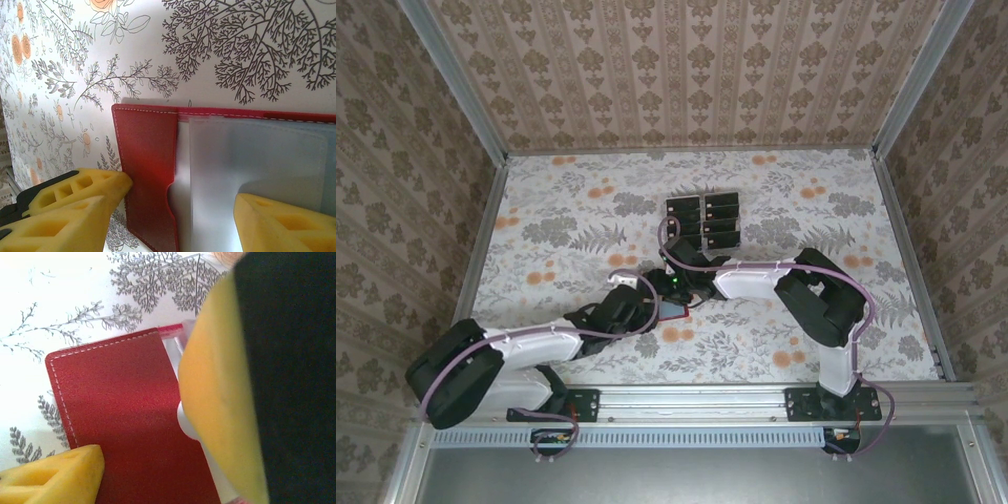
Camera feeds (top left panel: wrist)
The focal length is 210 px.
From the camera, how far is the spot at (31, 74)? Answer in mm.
258 millimeters

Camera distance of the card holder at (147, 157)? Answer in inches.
5.3 inches

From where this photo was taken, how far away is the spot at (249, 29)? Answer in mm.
83 millimeters

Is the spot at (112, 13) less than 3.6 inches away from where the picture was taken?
no

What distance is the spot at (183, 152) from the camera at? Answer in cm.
11.4 centimeters

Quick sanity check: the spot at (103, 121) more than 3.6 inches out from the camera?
yes

